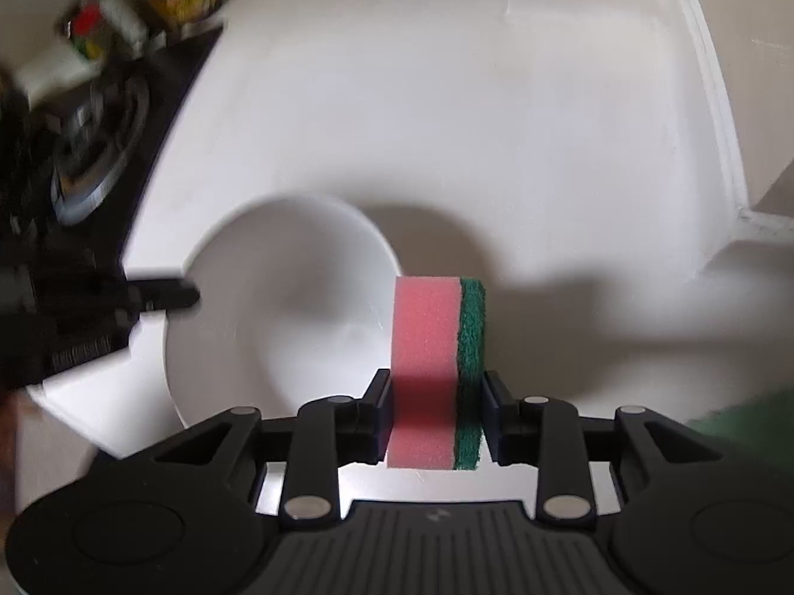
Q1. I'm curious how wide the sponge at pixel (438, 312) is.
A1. 2.7 centimetres.

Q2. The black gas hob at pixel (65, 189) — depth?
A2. 41.0 centimetres.

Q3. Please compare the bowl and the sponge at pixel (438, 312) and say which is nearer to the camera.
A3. The sponge.

